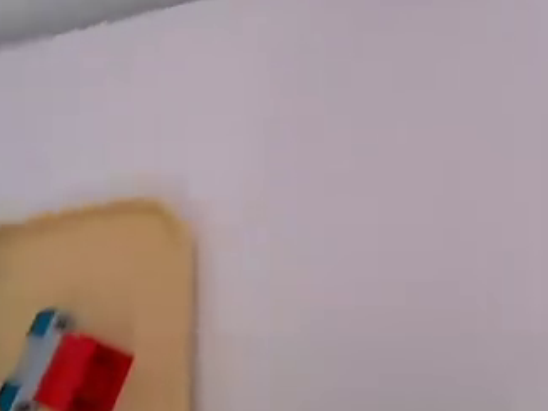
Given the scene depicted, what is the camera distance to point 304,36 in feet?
1.183

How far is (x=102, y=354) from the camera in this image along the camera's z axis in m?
0.288

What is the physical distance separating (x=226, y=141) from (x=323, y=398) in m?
0.142

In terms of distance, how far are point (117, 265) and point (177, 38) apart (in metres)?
0.139

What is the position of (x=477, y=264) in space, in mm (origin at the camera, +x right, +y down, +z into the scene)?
(87, 25, 273)

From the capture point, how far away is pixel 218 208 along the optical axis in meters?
0.330

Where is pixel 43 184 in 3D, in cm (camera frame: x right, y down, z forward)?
(-12.2, -1.1, 37.4)

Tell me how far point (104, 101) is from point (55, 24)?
99 millimetres

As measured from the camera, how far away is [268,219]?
0.317 metres

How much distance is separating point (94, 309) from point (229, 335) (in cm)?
7.0

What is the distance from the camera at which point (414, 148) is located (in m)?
0.308

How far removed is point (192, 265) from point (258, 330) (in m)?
0.046

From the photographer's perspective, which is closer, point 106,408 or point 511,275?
point 511,275

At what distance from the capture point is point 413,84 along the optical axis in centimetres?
32.4

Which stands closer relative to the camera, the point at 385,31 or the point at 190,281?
the point at 190,281

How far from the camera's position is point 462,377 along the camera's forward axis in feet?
0.837

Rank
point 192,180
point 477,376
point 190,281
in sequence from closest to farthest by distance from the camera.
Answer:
point 477,376
point 190,281
point 192,180

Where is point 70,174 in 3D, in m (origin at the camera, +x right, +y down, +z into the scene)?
(-0.107, -0.016, 0.370)

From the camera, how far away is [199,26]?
38.9cm

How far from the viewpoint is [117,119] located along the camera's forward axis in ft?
1.237

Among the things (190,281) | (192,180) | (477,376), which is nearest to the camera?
(477,376)

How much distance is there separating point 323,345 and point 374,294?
3.1cm
